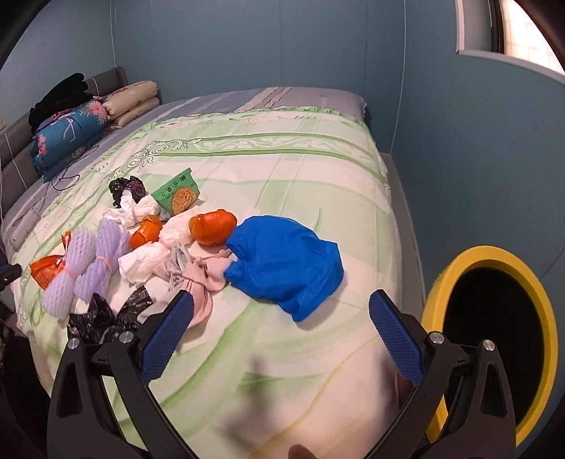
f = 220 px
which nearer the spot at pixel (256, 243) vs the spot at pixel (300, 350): the spot at pixel (300, 350)
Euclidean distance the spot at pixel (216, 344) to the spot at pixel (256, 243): 0.103 m
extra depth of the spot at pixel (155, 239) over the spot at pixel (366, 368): 0.116 m
